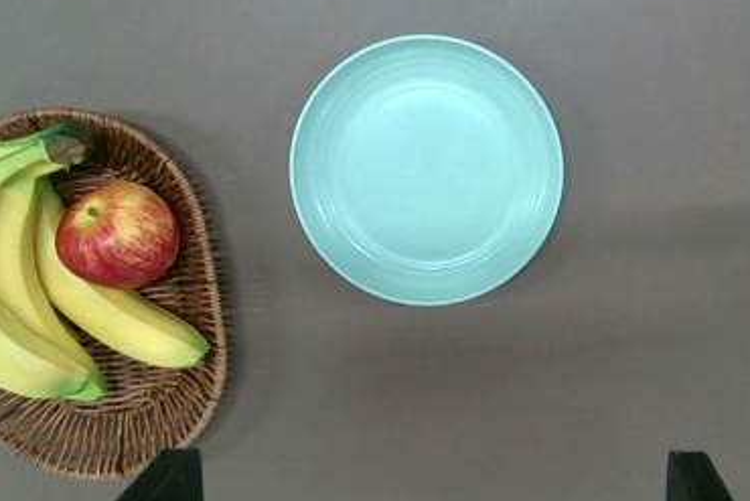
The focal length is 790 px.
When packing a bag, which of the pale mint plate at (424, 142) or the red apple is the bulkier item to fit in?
the pale mint plate
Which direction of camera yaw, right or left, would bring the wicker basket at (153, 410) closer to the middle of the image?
left
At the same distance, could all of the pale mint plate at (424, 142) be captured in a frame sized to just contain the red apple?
no
